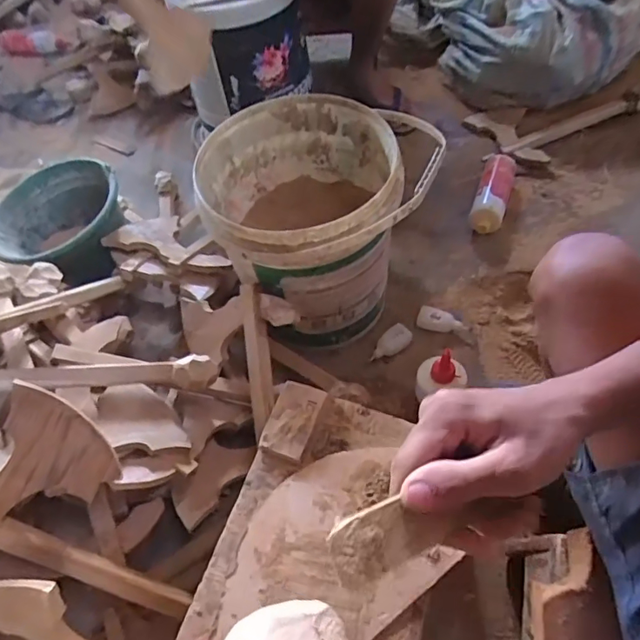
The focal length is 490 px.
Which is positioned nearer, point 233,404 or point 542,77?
point 233,404

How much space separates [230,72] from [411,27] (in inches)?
24.11

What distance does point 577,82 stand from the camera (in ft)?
3.692

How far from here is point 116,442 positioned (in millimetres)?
632

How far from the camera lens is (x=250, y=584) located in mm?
509

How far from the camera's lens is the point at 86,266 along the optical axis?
0.926 meters

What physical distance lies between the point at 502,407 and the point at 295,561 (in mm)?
335

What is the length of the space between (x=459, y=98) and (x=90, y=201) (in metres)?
0.881

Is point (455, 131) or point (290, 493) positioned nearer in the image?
point (290, 493)

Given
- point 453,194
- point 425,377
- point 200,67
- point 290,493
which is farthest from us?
point 453,194

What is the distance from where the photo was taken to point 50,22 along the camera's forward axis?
1660 millimetres

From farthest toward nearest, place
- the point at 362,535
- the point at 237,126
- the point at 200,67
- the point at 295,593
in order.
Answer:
the point at 200,67 > the point at 237,126 > the point at 295,593 > the point at 362,535

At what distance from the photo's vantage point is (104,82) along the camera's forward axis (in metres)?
1.360

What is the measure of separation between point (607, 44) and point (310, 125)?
2.542ft

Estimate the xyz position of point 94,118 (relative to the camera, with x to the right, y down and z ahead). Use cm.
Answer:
(-61.8, -55.1, 132.9)

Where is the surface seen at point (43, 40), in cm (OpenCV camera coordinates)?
(-83.7, -84.5, 146.7)

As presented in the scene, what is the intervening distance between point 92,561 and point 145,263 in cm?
47.9

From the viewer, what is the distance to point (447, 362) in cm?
61.1

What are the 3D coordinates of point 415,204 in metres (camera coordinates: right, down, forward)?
(0.118, -0.143, 0.600)

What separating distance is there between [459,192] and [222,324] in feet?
2.034

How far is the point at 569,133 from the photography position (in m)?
1.114

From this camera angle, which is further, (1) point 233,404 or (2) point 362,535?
(1) point 233,404

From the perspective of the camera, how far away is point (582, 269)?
43.3 centimetres
